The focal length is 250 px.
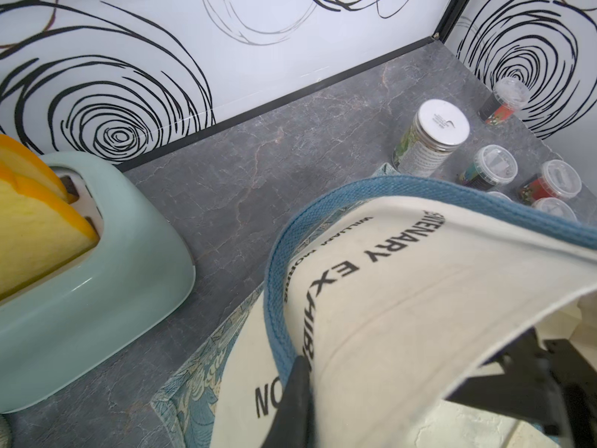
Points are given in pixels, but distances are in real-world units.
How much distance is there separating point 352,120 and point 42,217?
44.7cm

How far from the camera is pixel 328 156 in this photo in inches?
17.58

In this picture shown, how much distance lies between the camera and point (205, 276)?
35.6cm

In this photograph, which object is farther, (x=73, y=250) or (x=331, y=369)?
(x=73, y=250)

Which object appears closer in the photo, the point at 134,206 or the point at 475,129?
the point at 134,206

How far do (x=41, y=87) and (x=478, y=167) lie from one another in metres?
0.606

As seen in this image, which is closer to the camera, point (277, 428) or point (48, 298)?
point (277, 428)

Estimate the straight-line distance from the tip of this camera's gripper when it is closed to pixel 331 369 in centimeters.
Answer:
1.7

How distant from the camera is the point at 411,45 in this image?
59.8 cm

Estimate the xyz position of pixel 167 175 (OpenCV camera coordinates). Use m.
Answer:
(-0.200, -0.070, 0.406)

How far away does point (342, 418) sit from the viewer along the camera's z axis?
63mm

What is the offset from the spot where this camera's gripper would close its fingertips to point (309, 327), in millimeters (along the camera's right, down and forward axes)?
(-3, -13, 5)

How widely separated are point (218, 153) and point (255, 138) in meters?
0.067

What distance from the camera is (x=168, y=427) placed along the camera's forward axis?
29.2cm

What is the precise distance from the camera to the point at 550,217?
0.102 metres

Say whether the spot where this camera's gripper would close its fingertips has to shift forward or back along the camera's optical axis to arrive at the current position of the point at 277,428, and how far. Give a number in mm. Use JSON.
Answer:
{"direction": "back", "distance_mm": 31}

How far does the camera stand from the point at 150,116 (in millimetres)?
406

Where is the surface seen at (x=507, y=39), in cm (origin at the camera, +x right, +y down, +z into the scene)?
(47.5, -39.1, 53.7)

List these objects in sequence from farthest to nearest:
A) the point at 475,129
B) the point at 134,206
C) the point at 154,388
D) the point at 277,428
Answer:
the point at 475,129 → the point at 154,388 → the point at 134,206 → the point at 277,428

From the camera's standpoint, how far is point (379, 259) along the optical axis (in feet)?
0.386

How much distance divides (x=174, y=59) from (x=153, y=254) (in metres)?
0.277

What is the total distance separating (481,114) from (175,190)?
62.2 cm

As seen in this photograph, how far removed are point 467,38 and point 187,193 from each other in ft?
2.425

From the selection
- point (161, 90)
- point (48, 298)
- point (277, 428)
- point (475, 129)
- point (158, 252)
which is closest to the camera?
point (277, 428)

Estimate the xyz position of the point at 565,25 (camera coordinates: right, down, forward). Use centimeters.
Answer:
(52.0, -36.2, 45.4)

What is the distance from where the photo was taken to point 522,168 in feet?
1.573

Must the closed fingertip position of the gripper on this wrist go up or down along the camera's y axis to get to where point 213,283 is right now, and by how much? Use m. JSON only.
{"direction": "down", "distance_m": 0.025}
